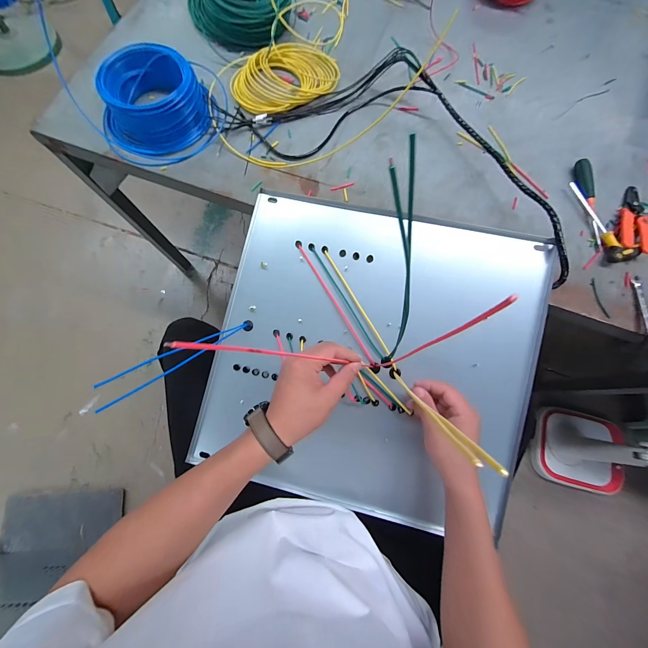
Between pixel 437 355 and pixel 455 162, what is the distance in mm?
386

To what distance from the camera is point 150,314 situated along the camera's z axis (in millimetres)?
1149

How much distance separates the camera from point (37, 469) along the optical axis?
3.081 feet

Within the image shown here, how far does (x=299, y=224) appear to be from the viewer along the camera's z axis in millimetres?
545

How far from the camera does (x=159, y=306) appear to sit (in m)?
1.14

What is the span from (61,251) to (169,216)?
1.615ft

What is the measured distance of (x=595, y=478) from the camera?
3.023 ft

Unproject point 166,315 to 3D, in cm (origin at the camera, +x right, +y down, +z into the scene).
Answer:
(-61.6, -3.5, 114.5)

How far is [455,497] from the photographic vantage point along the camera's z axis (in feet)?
1.24

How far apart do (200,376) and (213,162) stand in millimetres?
420

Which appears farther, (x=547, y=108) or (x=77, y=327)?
(x=77, y=327)

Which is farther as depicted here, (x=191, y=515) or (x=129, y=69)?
(x=129, y=69)

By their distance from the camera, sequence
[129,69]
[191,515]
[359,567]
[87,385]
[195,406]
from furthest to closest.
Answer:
1. [87,385]
2. [129,69]
3. [195,406]
4. [359,567]
5. [191,515]

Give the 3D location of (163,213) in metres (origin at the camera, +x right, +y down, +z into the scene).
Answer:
(-0.702, -0.485, 1.275)

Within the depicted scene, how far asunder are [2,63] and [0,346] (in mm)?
1545

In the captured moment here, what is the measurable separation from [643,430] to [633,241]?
89.1 centimetres

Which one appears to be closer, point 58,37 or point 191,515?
point 191,515

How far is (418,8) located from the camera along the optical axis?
2.246 ft

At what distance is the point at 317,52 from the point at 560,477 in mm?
1373

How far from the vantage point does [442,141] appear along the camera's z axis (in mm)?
590

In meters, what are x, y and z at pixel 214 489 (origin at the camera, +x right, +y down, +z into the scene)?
(-0.124, 0.187, 0.331)

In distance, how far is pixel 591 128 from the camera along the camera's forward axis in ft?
1.98

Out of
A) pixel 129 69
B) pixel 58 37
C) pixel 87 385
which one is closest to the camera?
pixel 129 69
